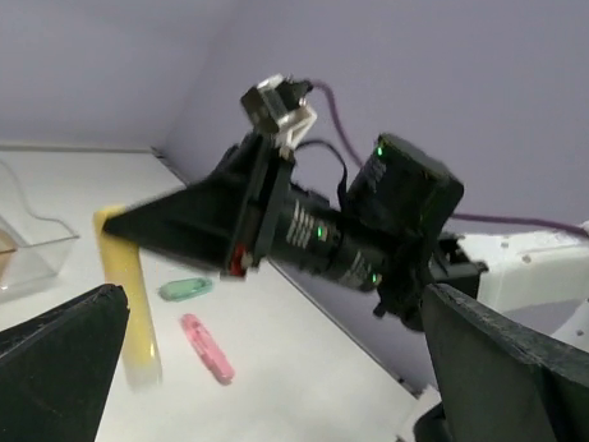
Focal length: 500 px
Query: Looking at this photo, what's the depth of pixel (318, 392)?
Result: Around 69.4 centimeters.
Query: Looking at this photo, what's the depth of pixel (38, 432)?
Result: Around 9.9 centimeters.
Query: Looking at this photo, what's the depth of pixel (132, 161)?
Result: Around 94.4 centimeters.
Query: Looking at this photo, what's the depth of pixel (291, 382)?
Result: Around 68.0 centimeters.
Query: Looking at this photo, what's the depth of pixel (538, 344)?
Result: Around 9.3 centimeters.
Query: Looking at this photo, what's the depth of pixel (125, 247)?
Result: Around 31.4 centimeters.
